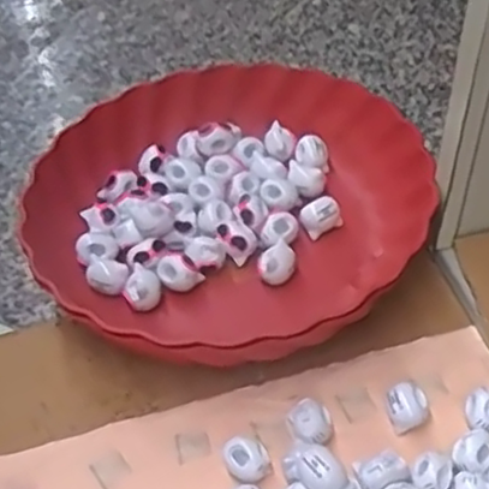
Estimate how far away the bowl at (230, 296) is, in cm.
49.3
